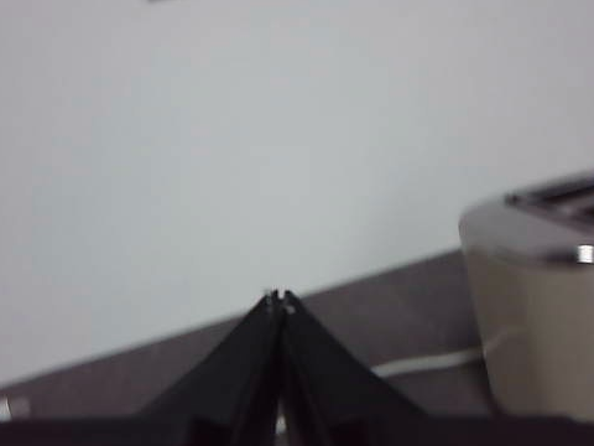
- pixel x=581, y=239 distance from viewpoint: 0.35 m
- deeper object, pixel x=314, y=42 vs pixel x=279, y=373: Pixel x=314, y=42
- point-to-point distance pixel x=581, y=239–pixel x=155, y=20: 0.59 m
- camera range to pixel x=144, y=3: 0.72 m
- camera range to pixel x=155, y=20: 0.72 m
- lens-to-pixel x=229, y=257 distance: 0.81 m
